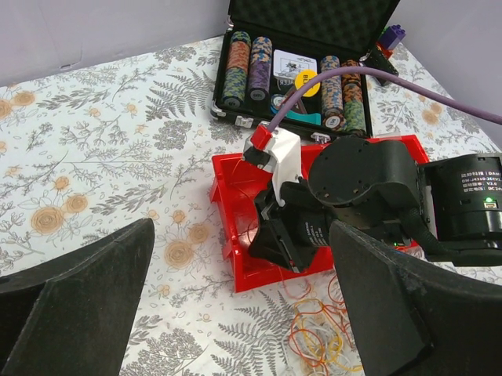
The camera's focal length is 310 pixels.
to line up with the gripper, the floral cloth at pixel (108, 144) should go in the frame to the right.
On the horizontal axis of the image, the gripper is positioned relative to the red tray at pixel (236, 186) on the right.
